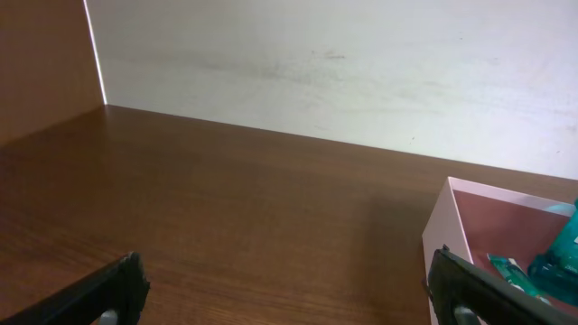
(1) how far is the green toothpaste tube at <507, 265> off the gripper line vertically in the hand cam
1: down 183 mm
2: up 183 mm
Solution: 1
(2) which way to nudge the arm for the green toothpaste tube at <507, 265>, left or right
1: left
2: right
Solution: 2
(3) How far does the hand need to go straight ahead to be even with the green toothpaste tube at <507, 265>?
1: 95 mm
2: 50 mm
3: 342 mm
4: 180 mm
Solution: 4
